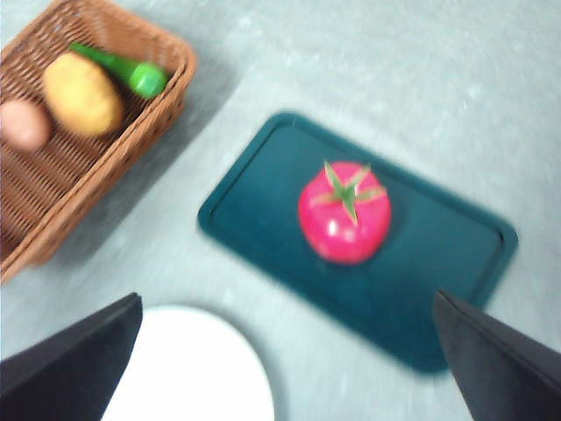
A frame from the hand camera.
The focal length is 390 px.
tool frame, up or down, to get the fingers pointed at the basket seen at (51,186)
In the gripper's frame, the vertical direction toward the basket seen at (51,186) is down.
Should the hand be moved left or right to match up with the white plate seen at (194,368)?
Relative to the gripper, the white plate seen at (194,368) is on the left.
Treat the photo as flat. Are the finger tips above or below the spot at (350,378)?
The finger tips appear above the spot at (350,378) in the photo.
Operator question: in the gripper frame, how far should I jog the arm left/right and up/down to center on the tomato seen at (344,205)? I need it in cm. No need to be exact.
To line the gripper up with the tomato seen at (344,205) in its own frame, it should move 4cm right and 4cm down.
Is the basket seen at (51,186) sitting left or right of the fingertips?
To grasp the basket seen at (51,186), the jaws have to slide left.
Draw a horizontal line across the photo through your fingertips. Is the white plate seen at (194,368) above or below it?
The white plate seen at (194,368) appears below the fingertips in the photo.
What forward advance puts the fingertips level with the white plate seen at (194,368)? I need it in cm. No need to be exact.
To be level with the white plate seen at (194,368), the gripper must still advance 17cm.
